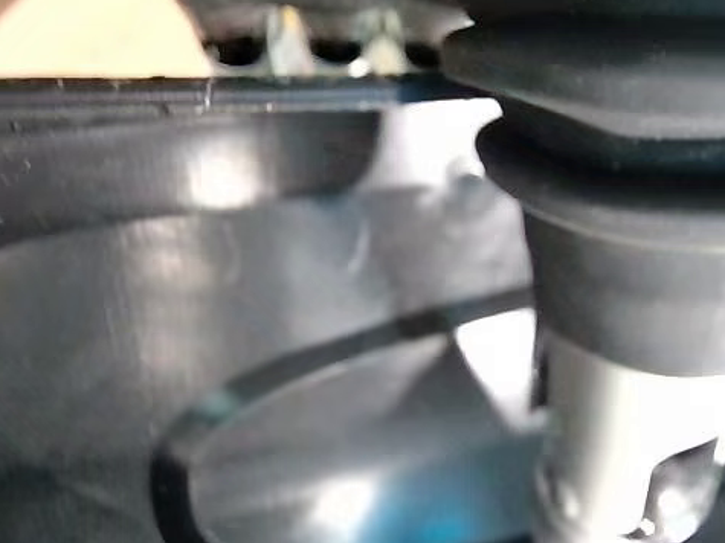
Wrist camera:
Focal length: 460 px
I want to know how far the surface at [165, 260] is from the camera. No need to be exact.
5in.
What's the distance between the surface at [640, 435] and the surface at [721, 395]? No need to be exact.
1in.
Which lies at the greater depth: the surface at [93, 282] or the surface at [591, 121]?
The surface at [93, 282].
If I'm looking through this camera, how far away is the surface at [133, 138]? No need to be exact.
3in.
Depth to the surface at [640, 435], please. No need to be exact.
4in.
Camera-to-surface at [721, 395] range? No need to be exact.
3in.
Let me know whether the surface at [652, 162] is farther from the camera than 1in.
Yes.
